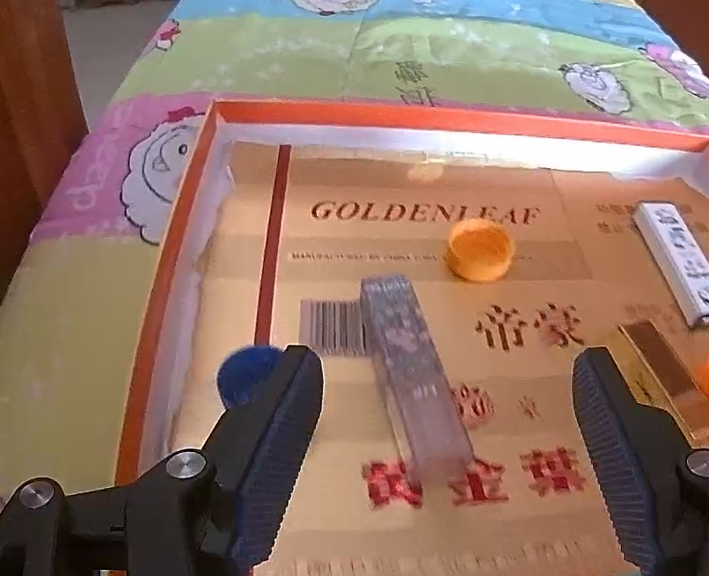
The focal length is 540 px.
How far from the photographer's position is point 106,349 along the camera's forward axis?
0.211 m

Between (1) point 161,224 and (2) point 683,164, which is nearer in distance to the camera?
(1) point 161,224

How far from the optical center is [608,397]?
0.308 ft

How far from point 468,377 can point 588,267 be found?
0.294ft

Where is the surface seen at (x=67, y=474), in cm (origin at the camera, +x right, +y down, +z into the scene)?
(-11.0, 7.2, 17.6)

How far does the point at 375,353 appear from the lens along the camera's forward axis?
0.199 meters

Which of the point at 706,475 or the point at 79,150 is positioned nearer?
the point at 706,475

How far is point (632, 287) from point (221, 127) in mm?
222

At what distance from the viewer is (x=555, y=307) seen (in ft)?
0.746

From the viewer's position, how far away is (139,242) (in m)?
0.248

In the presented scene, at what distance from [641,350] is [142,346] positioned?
18.4 centimetres

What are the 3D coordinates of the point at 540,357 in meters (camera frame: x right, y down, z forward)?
(0.075, 0.030, 0.211)

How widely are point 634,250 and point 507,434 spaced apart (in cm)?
13.0

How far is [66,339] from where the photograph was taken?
21.2 cm

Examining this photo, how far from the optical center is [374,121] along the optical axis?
0.272 m

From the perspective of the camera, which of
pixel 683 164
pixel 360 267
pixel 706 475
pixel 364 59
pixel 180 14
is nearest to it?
pixel 706 475

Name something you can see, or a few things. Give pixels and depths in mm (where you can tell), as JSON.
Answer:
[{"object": "blue cap", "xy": [246, 375]}, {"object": "gold box", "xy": [664, 373], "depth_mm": 180}, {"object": "yellow-orange cap", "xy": [479, 250], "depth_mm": 236}, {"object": "shallow orange-rimmed cardboard tray", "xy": [171, 283], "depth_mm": 208}, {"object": "white slim box", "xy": [683, 263], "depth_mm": 231}, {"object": "clear patterned box", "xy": [415, 375]}]

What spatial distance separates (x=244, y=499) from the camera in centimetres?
8.0
